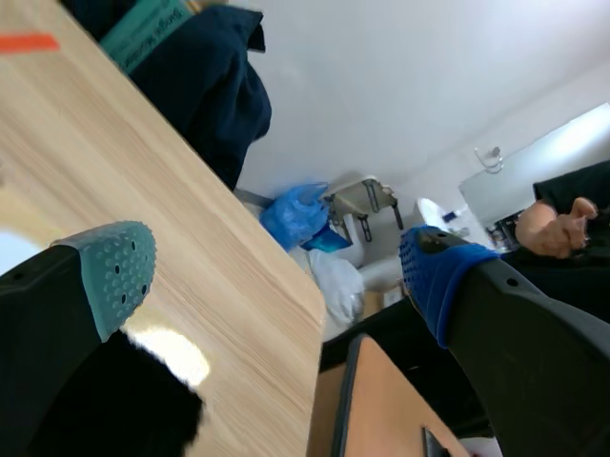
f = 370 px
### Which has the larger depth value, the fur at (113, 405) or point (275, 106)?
Point (275, 106)

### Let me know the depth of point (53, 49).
43.4 centimeters

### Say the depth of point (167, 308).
38.2 centimeters

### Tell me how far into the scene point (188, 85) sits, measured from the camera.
57.2 centimeters

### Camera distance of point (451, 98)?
185.1 centimeters

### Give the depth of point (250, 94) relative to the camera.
66.5 centimeters

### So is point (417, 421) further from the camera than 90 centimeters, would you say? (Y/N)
N

